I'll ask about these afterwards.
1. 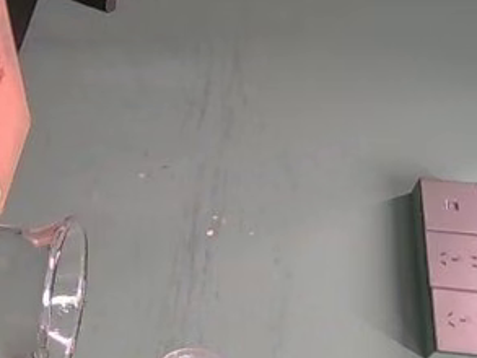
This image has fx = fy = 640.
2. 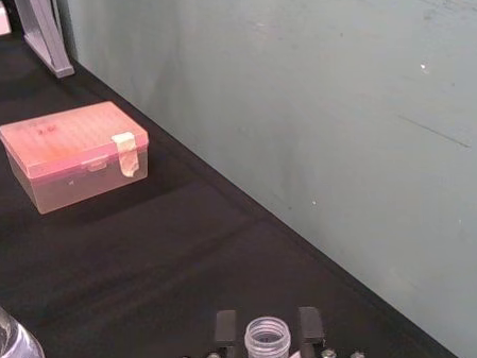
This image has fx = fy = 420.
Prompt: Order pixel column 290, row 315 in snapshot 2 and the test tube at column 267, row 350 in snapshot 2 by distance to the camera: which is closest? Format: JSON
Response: {"result": "test tube at column 267, row 350 in snapshot 2"}

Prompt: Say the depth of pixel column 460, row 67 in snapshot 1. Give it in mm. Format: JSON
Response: {"result_mm": 1096}

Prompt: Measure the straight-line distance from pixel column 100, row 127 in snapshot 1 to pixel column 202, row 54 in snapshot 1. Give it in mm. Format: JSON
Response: {"result_mm": 218}

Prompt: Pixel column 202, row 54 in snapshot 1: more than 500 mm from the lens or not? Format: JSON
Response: {"result": true}

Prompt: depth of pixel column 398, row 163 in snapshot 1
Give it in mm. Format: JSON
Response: {"result_mm": 973}

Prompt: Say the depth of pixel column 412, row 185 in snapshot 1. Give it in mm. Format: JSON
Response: {"result_mm": 956}

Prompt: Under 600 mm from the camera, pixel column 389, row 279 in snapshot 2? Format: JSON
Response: {"result": false}

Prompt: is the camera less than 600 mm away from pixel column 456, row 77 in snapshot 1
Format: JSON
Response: {"result": false}

